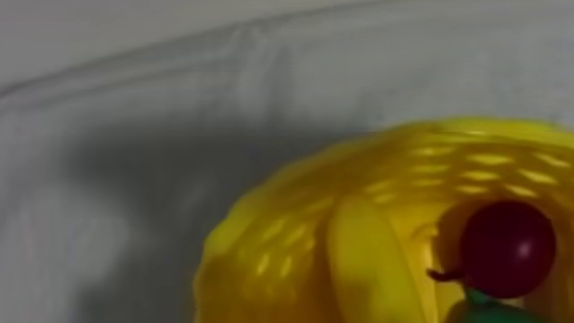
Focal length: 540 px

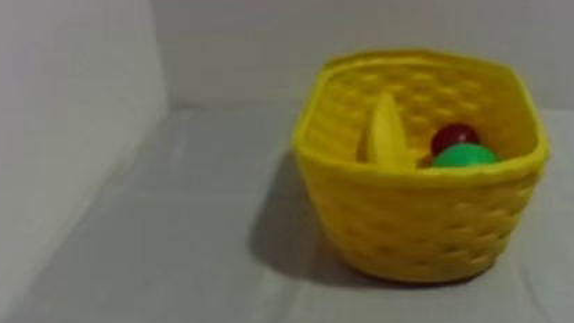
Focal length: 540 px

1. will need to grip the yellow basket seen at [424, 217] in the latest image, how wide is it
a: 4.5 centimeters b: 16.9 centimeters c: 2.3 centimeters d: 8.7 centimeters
b
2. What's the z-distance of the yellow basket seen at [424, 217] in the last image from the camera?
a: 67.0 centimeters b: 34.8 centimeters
b
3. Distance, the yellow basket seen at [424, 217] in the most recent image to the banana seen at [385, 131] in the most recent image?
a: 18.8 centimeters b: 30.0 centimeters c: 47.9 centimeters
a
